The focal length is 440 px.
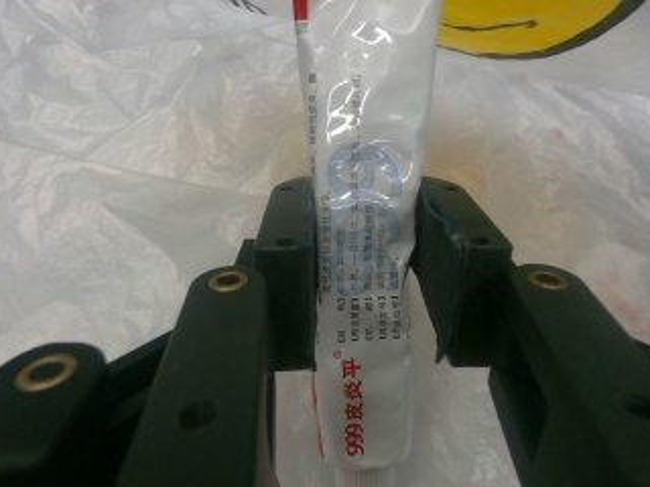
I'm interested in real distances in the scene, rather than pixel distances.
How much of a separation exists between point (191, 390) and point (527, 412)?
0.050 meters

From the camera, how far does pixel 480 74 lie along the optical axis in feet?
0.591

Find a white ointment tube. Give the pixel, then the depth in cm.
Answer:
(368, 122), 8.5 cm

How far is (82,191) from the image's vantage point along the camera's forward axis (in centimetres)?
14.2

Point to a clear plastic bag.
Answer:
[63, 203]

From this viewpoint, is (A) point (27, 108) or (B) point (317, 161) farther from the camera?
(A) point (27, 108)

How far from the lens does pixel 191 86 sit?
0.175 meters

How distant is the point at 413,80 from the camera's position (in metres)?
0.084

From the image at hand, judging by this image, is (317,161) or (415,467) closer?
(317,161)

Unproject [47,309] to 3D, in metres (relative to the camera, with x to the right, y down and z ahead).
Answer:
(-0.075, 0.018, 0.122)

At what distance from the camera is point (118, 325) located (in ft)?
0.395

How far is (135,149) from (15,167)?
37 millimetres

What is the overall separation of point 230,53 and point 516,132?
121 millimetres

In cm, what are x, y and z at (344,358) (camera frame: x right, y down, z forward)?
(0.4, 2.5, 9.5)

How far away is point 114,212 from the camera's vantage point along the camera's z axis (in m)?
0.138

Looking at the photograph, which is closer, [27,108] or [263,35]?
[27,108]

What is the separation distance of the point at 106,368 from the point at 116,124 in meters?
0.122

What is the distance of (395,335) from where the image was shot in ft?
0.318

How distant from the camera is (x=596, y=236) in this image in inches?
5.84
